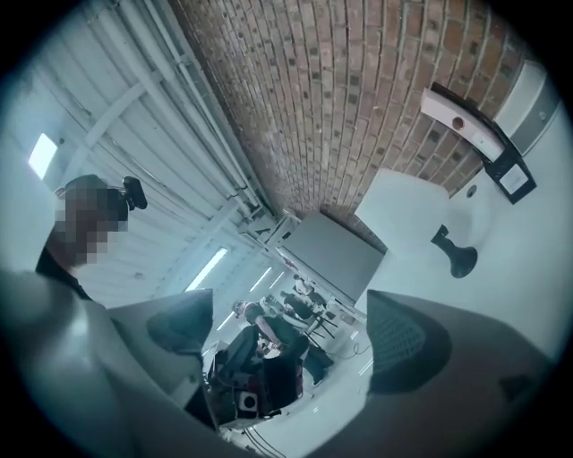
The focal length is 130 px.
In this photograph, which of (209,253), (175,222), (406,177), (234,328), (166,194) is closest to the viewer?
(406,177)

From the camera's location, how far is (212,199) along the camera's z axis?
1.935 meters

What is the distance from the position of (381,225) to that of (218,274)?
358.6 cm

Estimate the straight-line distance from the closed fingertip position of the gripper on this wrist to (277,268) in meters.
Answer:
4.233

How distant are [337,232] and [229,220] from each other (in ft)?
6.572

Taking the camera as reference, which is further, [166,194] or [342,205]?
[166,194]

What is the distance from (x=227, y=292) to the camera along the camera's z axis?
3569 mm

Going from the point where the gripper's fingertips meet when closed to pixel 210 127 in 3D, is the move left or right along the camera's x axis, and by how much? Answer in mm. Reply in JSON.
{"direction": "left", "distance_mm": 679}

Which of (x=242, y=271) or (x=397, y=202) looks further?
(x=242, y=271)

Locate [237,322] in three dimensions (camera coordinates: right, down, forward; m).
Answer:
(-1.404, 2.792, 3.415)

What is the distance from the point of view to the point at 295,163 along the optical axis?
41.13 inches

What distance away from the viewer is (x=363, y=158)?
23.63 inches

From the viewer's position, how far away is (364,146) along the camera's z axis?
539mm

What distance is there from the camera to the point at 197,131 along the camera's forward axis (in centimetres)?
95.5

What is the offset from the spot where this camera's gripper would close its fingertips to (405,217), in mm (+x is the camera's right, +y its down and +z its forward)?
(257, -75, 122)

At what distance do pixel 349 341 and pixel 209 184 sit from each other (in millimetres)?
3116

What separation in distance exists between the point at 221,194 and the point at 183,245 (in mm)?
1052

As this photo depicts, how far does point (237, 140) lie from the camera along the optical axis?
1321mm

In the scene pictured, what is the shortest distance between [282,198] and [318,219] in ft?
2.539

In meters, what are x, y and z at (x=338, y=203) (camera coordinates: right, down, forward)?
(0.448, -0.207, 1.079)

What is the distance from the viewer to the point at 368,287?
2.613ft

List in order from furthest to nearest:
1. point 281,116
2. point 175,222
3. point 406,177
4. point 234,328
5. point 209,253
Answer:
point 234,328, point 209,253, point 175,222, point 281,116, point 406,177

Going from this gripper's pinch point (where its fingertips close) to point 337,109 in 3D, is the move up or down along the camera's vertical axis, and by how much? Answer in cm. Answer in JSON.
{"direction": "up", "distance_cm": 58.9}

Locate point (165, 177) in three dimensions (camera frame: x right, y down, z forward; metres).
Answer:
(-1.380, -0.585, 1.201)

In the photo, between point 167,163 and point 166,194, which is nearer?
point 167,163

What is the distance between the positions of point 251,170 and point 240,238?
171.6cm

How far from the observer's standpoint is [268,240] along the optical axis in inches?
73.78
